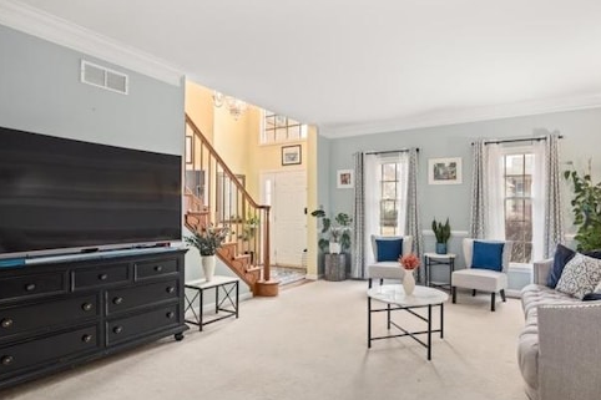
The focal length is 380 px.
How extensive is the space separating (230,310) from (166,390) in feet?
6.28

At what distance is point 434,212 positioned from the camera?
591cm

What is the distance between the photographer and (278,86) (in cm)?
466

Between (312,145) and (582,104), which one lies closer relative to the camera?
(582,104)

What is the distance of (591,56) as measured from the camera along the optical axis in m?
3.53

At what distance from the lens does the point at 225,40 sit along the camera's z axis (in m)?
3.49

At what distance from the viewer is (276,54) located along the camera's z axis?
147 inches

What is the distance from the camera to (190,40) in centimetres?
353

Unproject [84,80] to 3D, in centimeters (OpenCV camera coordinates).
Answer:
(-188, -105, 353)

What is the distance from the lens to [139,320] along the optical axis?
3.36 metres

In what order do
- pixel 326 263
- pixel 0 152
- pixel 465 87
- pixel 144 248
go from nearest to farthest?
pixel 0 152, pixel 144 248, pixel 465 87, pixel 326 263

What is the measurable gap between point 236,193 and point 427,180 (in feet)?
11.0

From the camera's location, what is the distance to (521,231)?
519 centimetres

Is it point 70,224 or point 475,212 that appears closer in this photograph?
point 70,224

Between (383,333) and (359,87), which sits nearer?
(383,333)

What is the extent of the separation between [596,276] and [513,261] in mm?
2306

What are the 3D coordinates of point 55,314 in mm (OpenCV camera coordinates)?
(-1741, 827, 2860)

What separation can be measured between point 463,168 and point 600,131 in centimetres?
180

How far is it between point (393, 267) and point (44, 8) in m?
4.69

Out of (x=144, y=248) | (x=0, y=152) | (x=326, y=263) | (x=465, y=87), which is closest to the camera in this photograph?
(x=0, y=152)

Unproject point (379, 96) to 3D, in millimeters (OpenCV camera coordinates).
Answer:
(1076, -1383, 5009)

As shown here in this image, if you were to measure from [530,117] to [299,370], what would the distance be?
469cm

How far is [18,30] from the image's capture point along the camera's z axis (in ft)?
10.4
